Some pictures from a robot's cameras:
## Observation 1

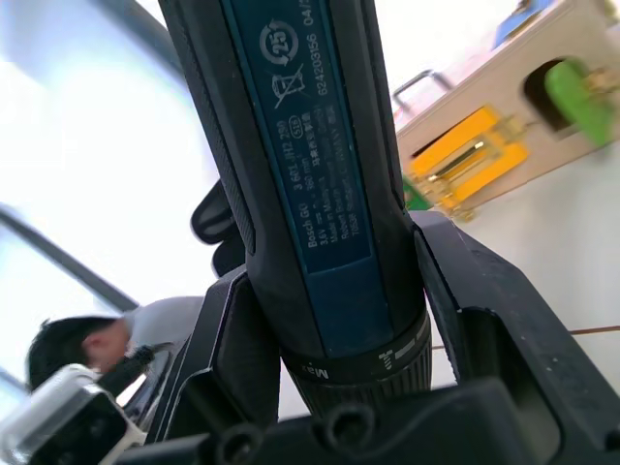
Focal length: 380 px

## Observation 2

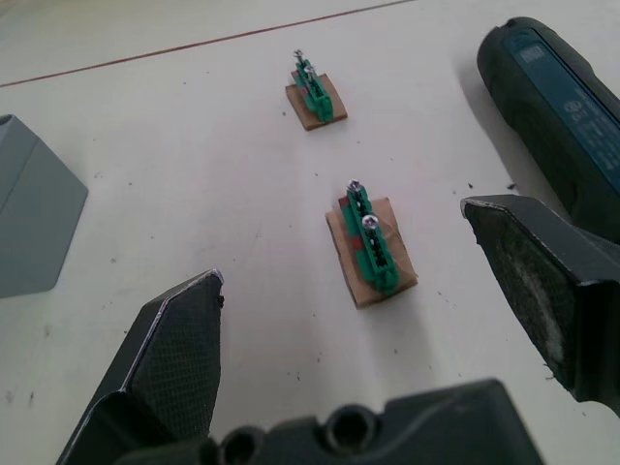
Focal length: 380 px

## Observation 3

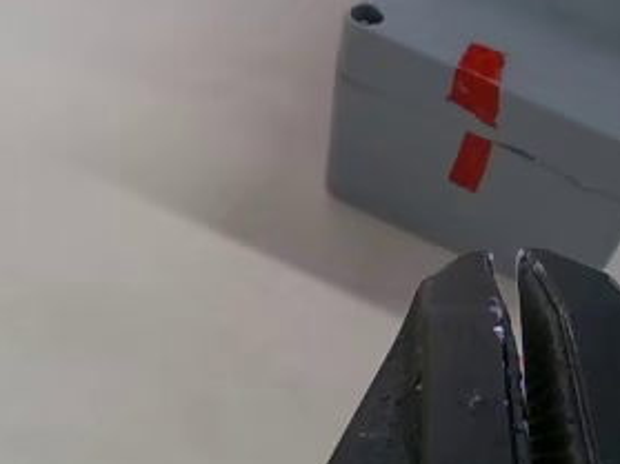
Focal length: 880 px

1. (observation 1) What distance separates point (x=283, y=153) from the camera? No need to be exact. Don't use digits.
Six centimetres.
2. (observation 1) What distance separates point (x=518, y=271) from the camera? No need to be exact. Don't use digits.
Six centimetres.
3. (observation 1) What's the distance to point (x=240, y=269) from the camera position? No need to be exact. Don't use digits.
Nine centimetres.
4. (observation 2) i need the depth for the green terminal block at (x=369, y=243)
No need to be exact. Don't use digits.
Fifteen centimetres.
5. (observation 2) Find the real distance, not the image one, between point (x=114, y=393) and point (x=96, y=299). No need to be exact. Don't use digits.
Eleven centimetres.
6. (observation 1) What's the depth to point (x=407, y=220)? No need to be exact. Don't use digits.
Seven centimetres.
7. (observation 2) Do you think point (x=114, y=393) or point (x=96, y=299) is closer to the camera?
Point (x=114, y=393).
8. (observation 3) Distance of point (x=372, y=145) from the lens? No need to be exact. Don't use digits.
Twenty-one centimetres.
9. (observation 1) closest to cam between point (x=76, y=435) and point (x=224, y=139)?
Point (x=224, y=139).
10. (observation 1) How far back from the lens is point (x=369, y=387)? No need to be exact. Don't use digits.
Eight centimetres.
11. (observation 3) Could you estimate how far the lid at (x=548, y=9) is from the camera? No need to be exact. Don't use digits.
Twenty centimetres.
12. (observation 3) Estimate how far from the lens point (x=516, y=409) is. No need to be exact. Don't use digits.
Seven centimetres.
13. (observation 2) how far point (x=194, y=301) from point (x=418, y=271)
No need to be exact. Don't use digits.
Ten centimetres.
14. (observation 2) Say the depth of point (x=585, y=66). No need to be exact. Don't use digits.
Seventeen centimetres.
